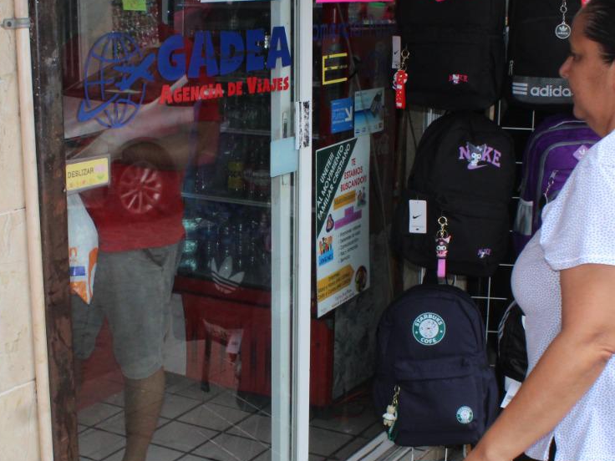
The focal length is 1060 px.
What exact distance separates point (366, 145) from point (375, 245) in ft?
1.45

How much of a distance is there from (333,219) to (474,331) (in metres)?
0.64

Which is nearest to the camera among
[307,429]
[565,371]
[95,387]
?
[565,371]

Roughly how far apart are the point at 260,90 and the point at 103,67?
0.66 metres

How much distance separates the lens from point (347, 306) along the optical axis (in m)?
4.11

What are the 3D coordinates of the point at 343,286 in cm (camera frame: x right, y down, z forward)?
(13, 21, 395)

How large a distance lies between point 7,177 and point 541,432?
1166 mm

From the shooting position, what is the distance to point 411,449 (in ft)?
13.3

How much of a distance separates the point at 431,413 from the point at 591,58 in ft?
5.43

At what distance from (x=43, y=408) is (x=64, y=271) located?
0.31 meters

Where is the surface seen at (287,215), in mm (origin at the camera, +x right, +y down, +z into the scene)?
(-66, -46, 3356)

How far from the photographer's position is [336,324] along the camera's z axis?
4095 millimetres

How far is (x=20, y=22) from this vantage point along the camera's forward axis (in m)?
2.10

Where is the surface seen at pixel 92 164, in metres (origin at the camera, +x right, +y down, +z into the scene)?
(-0.54, -0.17, 2.64)

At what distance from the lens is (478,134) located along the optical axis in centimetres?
375

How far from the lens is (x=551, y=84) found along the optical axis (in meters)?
3.64

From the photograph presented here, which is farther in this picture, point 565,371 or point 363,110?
point 363,110

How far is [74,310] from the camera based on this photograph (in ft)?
9.20

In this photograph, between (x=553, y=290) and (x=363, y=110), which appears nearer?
(x=553, y=290)

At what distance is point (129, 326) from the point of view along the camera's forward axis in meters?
3.13

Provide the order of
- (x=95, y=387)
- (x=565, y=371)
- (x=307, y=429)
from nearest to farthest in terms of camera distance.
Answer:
1. (x=565, y=371)
2. (x=95, y=387)
3. (x=307, y=429)

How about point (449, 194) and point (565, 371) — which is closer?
point (565, 371)

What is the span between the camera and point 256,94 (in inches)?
127
